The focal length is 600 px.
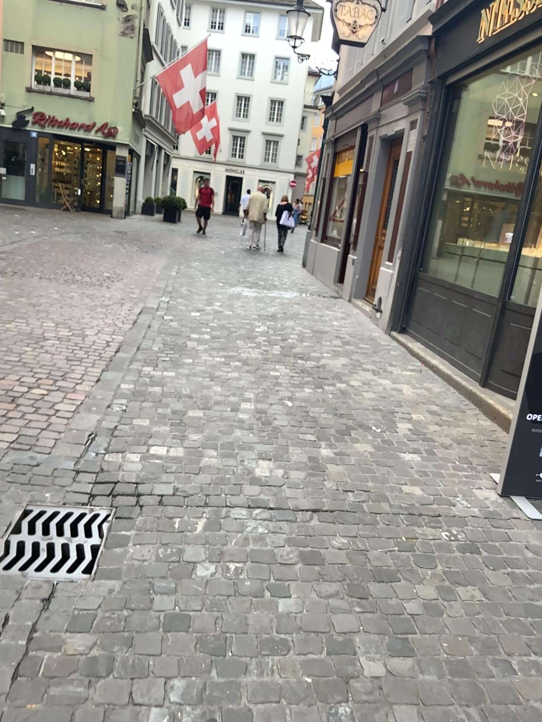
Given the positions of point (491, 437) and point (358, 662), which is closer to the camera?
point (358, 662)

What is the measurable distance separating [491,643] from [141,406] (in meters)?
2.45

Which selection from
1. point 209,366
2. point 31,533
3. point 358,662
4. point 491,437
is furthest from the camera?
point 209,366

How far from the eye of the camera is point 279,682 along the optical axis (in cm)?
177

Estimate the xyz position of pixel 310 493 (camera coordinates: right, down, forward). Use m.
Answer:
(0.20, 0.69, 2.94)

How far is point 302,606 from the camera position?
212 cm

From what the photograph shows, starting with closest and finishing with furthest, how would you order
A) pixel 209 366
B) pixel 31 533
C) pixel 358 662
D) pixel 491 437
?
pixel 358 662
pixel 31 533
pixel 491 437
pixel 209 366

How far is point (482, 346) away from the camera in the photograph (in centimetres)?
485

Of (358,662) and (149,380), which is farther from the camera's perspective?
(149,380)

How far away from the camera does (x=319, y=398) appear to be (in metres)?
4.36

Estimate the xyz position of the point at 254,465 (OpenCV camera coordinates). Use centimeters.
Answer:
(-8, 59, 318)

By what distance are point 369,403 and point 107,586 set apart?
2.66 meters

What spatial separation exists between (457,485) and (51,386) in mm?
2555

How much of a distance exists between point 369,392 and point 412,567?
2306 millimetres

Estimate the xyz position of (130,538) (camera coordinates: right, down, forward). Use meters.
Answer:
(-0.56, 0.75, 2.42)

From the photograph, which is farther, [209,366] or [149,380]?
[209,366]

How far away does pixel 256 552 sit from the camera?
7.89ft

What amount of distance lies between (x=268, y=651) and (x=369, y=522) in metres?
0.98

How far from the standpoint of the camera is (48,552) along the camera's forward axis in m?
2.27

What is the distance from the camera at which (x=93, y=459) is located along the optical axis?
3.07 m

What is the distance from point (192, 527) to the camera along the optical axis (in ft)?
8.34

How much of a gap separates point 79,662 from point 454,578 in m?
1.42

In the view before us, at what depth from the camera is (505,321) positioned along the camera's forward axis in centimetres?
458
